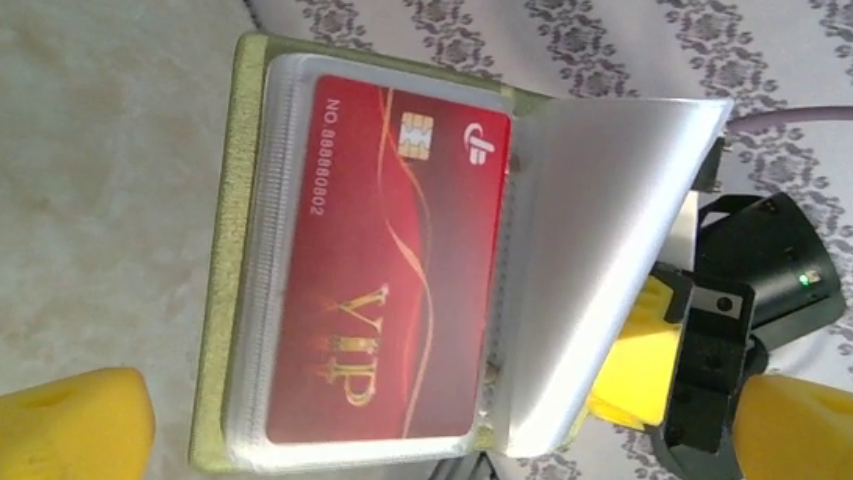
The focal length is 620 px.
The red credit card is at a depth of 15.7 centimeters.
At full length, the red credit card measures close to 8.7 centimeters.
